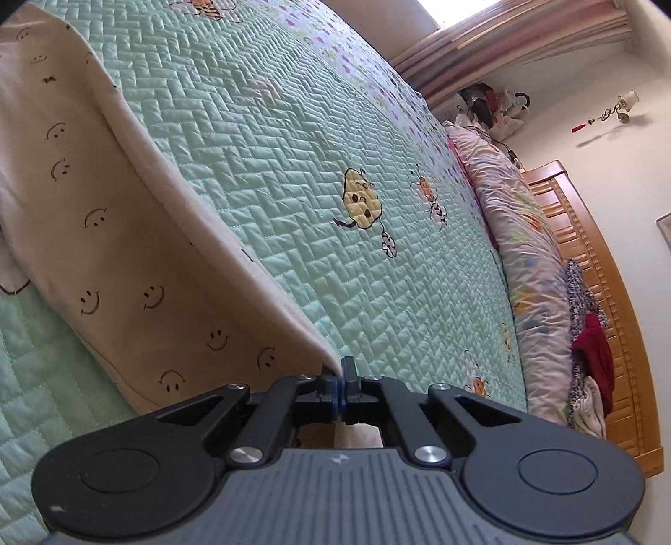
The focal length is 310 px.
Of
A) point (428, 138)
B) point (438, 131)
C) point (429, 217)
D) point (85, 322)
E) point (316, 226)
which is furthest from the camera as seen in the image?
point (438, 131)

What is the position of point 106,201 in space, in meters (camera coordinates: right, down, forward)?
(-0.129, -0.048, 0.134)

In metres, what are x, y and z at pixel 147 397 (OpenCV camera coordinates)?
(-0.095, 0.054, 0.127)

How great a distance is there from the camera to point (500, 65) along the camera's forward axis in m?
1.582

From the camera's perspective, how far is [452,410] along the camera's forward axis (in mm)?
77

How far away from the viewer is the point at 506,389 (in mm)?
576

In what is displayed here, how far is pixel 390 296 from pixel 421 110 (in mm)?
1067

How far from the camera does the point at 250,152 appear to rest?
257 millimetres

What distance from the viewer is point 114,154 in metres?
0.137

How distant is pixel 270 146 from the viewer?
28.1cm

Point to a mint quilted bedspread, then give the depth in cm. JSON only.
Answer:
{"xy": [268, 159], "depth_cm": 27.1}

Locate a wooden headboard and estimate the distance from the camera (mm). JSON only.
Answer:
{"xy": [607, 293], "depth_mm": 1040}

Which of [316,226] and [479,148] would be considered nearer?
[316,226]

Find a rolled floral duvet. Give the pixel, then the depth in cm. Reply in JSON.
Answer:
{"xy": [524, 251], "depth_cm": 91.4}

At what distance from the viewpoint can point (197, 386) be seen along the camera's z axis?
14.6cm

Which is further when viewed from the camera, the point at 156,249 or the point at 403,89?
the point at 403,89

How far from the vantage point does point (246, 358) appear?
165mm

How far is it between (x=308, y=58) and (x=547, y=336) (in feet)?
3.012

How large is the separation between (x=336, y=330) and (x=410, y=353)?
0.115 metres

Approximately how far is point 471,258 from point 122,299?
27.37 inches
